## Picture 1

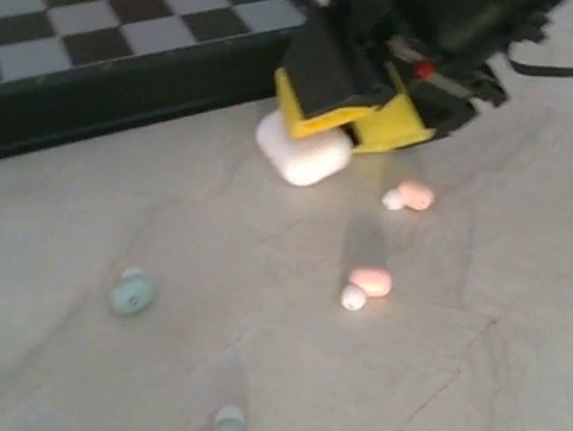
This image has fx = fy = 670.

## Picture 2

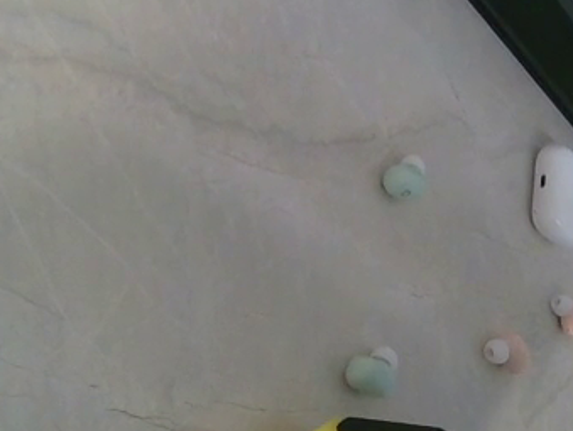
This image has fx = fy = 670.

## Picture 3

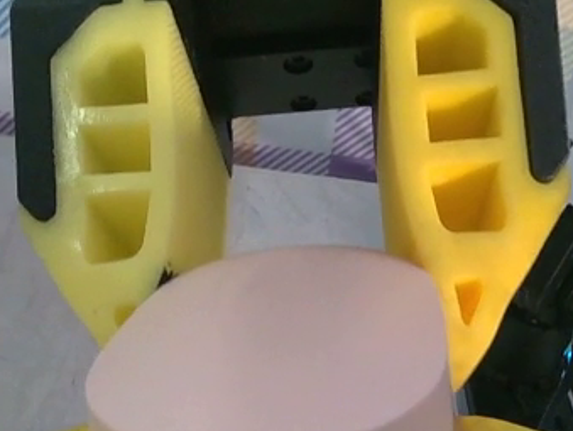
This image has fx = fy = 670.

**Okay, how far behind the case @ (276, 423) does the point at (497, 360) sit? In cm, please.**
39 cm

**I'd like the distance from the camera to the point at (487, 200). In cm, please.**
10 cm

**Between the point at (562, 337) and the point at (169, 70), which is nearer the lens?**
the point at (169, 70)

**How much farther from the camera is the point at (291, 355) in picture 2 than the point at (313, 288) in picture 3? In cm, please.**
17 cm

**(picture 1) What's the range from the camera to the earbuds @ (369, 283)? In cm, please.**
32 cm

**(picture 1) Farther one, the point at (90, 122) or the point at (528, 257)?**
the point at (90, 122)

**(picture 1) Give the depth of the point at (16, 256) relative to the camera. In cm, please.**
34 cm

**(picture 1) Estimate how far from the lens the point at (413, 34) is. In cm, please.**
30 cm

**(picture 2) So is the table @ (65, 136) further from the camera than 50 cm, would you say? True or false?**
false

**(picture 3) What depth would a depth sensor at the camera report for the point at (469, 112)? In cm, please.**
10 cm

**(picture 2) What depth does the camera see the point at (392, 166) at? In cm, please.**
30 cm

